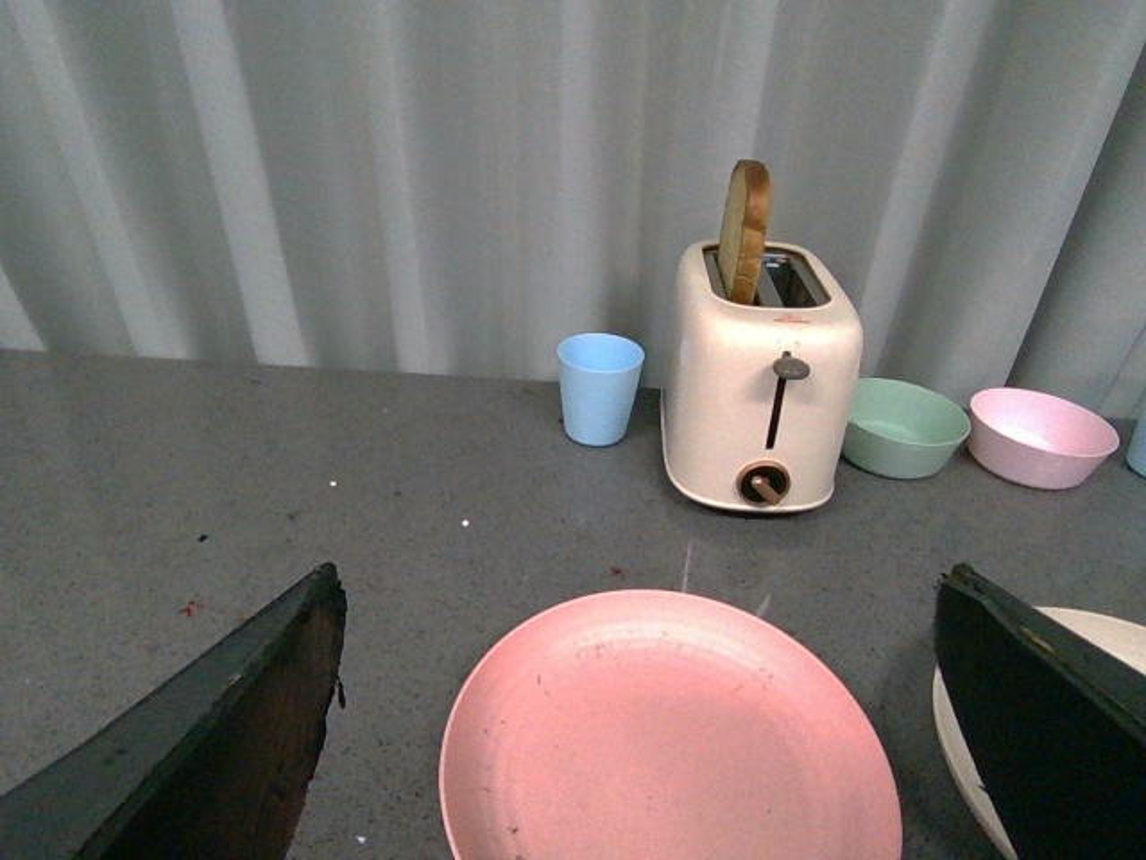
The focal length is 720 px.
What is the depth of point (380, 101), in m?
0.617
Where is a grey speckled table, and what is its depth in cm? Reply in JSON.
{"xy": [162, 466], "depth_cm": 60.9}
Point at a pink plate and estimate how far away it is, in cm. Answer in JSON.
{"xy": [672, 735], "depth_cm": 40.0}
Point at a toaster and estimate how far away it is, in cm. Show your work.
Position in the image: (760, 405)
Edges: (670, 366), (855, 388)
Size in pixels = √((855 − 670)² + (388 − 366)²) = 186 px
Real size ≈ 13.7 cm
Distance from the camera = focal length × real size / size in pixels = 720 × 13.7 / 186 = 53.0 cm
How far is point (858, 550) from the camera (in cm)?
54.0
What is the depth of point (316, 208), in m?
0.699
